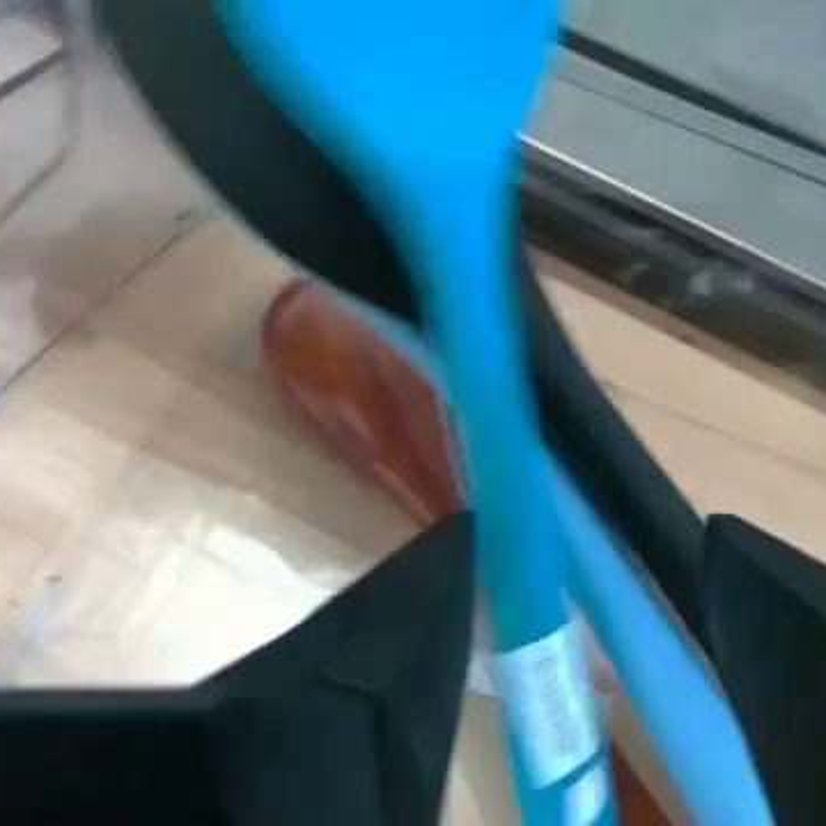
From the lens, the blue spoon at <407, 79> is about 8.7 cm away.
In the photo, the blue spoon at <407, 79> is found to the left of the gripper.
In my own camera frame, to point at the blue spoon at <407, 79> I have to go up.
